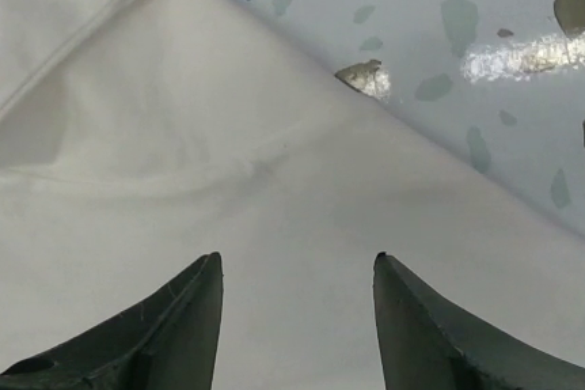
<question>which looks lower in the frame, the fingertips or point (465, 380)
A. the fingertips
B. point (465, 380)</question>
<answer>B.</answer>
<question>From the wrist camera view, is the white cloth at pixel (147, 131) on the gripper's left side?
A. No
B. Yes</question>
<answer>B.</answer>
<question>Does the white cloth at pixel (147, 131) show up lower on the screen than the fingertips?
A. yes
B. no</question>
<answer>B.</answer>
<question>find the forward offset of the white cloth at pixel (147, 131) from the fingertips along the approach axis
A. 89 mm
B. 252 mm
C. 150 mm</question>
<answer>A.</answer>
